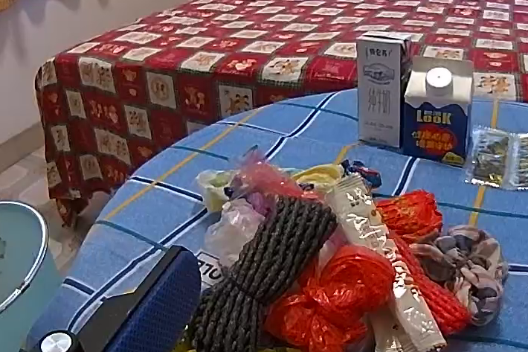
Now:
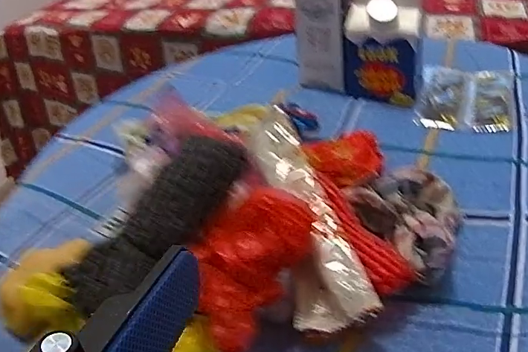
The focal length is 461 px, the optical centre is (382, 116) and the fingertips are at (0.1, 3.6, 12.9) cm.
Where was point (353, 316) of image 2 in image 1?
[422, 351]
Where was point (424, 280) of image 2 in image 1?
[477, 323]
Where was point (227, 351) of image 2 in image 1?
out of view
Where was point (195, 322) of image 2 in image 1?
out of view
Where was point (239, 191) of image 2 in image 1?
[328, 247]
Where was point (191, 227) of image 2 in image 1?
[290, 277]
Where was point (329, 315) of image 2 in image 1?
[401, 350]
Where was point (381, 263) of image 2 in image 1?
[444, 308]
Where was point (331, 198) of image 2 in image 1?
[401, 252]
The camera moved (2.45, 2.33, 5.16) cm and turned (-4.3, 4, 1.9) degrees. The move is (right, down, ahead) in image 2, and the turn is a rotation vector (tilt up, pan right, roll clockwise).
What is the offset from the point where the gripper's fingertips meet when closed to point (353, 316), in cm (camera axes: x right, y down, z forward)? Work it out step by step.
In image 1: (422, 351)
Lens distortion: too large to triangulate
Depth ≈ 20.6 cm
Right of the camera ≈ -1.4 cm
Down from the camera ≈ 9.6 cm
Offset = (right, down, depth) - fingertips = (-1.4, 9.6, 20.6) - (0.1, 3.6, 12.9) = (-1.5, 6.0, 7.7) cm
Would the fingertips close on that exact spot? no
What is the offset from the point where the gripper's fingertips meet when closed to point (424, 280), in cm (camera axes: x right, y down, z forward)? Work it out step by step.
In image 1: (477, 323)
Lens distortion: too large to triangulate
Depth ≈ 24.3 cm
Right of the camera ≈ 2.3 cm
Down from the camera ≈ 9.1 cm
Offset = (right, down, depth) - fingertips = (2.3, 9.1, 24.3) - (0.1, 3.6, 12.9) = (2.2, 5.5, 11.4) cm
Would the fingertips close on that exact spot? no
